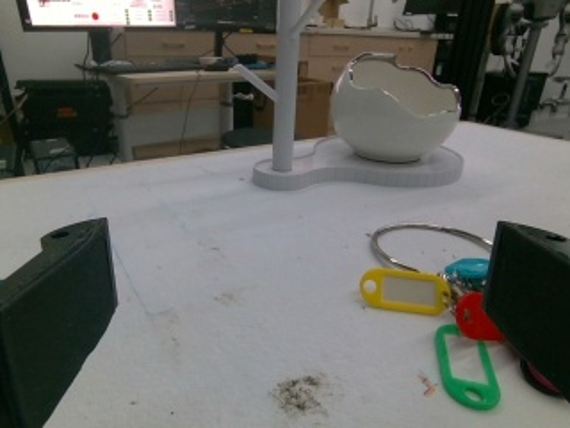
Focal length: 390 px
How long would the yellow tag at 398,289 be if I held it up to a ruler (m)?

0.048 m.

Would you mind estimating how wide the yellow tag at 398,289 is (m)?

0.022 m.

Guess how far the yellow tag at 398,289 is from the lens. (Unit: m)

0.217 m.

